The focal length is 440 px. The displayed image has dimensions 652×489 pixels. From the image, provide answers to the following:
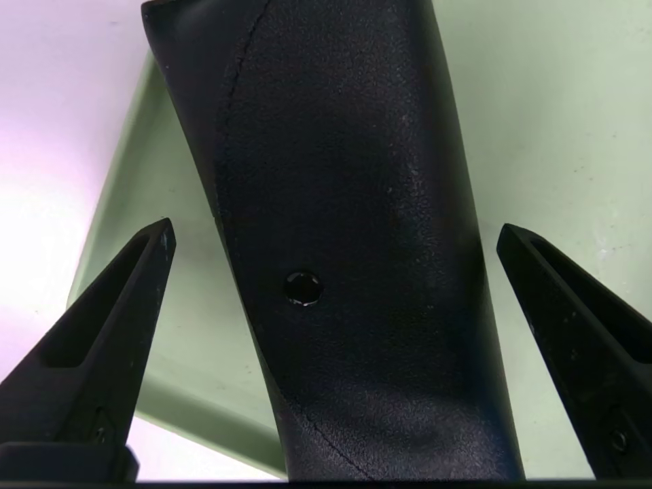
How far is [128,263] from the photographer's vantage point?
9.9 centimetres

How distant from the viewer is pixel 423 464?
0.397 ft

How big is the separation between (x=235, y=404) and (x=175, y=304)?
0.044 meters

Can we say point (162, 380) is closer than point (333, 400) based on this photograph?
No

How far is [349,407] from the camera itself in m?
0.119

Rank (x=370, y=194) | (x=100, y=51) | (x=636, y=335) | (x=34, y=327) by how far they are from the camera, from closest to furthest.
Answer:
(x=636, y=335) → (x=370, y=194) → (x=100, y=51) → (x=34, y=327)

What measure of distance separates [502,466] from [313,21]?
0.408ft

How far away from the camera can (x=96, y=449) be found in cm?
5.7

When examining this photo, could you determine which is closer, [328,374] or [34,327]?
[328,374]

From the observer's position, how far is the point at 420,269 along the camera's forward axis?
0.355ft

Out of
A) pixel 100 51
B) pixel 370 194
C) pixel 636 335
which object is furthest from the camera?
pixel 100 51

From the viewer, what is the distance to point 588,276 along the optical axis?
0.319 feet

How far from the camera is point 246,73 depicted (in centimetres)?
10.0

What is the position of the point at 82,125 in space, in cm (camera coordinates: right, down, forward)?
(-8.2, -4.0, 14.3)

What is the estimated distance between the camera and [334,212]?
105mm

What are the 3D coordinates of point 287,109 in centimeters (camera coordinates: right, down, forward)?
(-0.9, -3.1, 10.1)

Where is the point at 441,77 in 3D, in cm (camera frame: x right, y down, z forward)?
(2.7, -3.9, 10.5)

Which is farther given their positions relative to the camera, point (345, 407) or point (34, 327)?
point (34, 327)

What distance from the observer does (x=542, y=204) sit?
145mm

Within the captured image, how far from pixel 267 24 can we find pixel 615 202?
0.399ft

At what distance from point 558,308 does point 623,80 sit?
0.284ft

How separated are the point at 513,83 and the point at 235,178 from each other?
9.2 centimetres

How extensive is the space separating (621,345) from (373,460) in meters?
0.070
